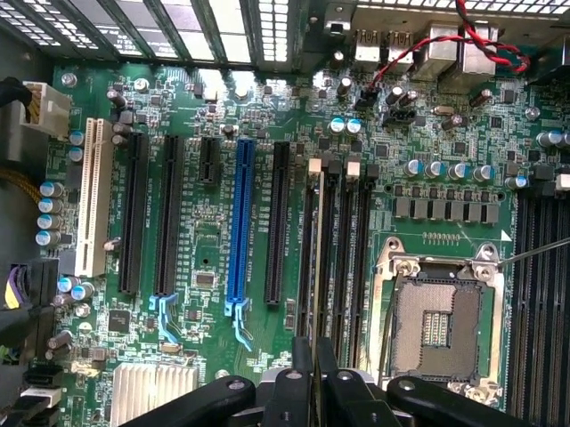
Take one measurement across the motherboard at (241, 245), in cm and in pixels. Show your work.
Actual size ≈ 27.2 cm
Edge pixels: (42, 245), (513, 245)
Size in the image = 513 - 42 = 471 px
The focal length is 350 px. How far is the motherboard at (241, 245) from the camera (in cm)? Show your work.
Depth = focal length * actual size / size in the image = 350 * 27.2 / 471 = 20.2 cm
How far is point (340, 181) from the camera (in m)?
0.201
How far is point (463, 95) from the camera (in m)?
0.206
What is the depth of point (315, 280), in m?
0.200
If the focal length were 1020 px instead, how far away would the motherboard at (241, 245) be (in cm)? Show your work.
Depth = focal length * actual size / size in the image = 1020 * 27.2 / 471 = 58.9 cm
